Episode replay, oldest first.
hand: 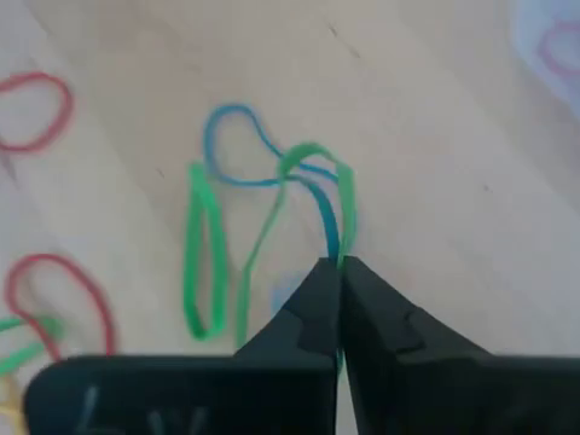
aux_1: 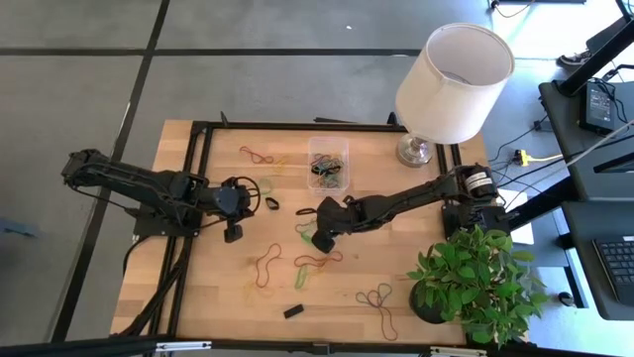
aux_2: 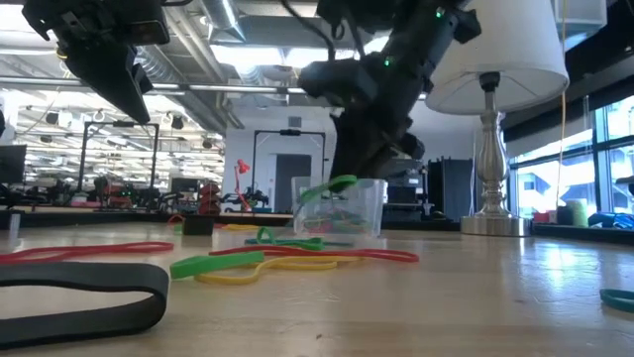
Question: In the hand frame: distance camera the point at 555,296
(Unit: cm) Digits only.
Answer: 14.7

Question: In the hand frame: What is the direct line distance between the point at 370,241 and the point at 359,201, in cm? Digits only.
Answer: 1.7

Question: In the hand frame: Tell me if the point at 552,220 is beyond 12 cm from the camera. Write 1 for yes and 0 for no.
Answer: 1

